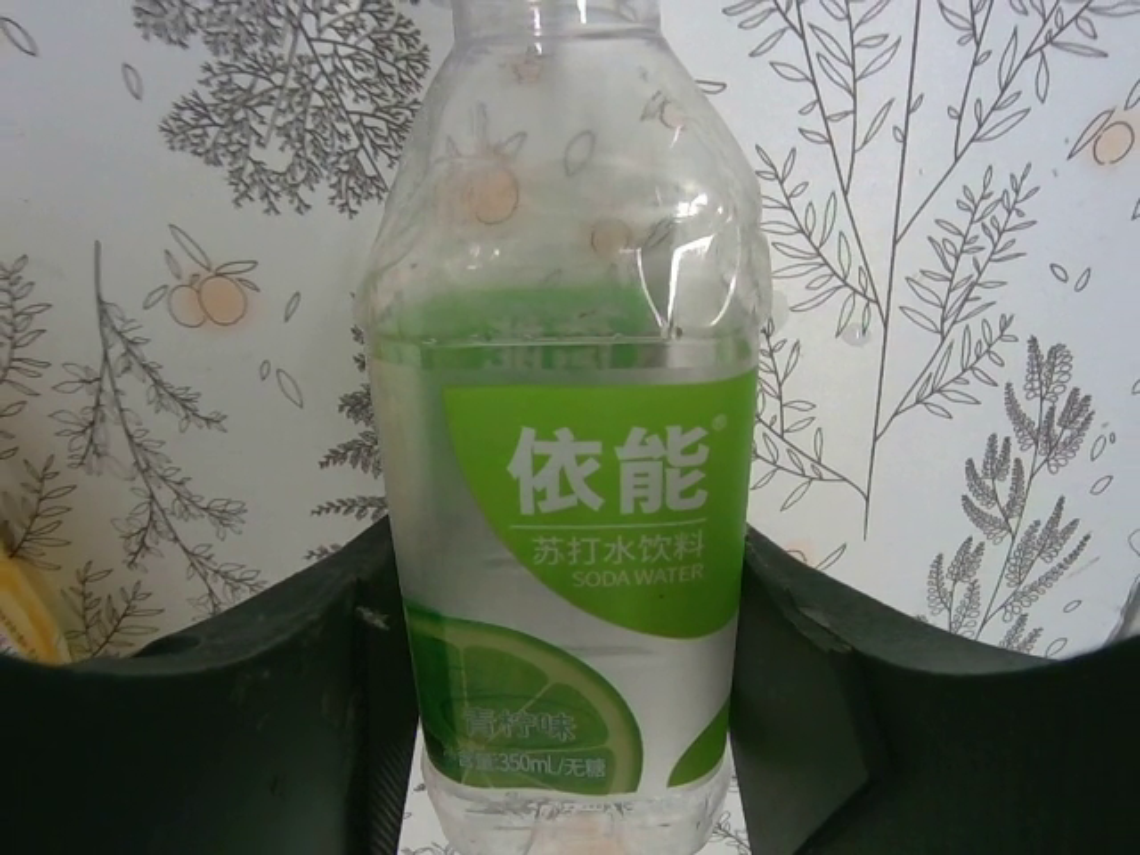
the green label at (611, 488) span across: 4 centimetres
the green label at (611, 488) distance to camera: 9 centimetres
